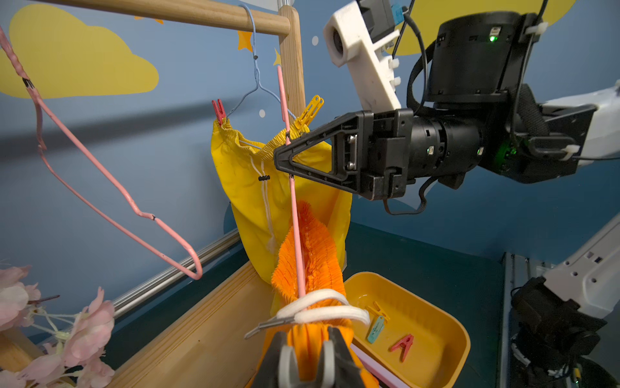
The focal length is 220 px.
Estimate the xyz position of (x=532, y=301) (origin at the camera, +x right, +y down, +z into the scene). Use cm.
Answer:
(36.9, 13.7, 35.1)

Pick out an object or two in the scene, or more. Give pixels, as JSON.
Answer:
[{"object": "white drawstring", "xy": [322, 311]}, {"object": "blue hanger", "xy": [256, 78]}]

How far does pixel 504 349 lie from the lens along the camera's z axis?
41.4 centimetres

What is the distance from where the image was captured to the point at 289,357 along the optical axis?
0.251 feet

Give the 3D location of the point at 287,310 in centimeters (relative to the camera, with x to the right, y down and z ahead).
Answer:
(-1.0, 4.8, 11.3)

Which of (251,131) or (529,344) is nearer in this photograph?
(529,344)

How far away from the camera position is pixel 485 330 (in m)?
0.46

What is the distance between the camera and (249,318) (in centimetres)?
50.7

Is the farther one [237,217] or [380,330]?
[237,217]

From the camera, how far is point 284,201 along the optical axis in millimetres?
442

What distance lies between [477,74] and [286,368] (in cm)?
24.7

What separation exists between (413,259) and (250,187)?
50.8cm

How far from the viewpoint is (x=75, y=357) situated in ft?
0.55

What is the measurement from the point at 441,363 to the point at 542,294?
0.20m

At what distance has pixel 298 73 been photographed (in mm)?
444

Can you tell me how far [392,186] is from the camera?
7.07 inches

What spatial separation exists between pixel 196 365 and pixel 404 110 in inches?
20.81

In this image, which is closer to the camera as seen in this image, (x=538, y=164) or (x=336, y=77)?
(x=538, y=164)
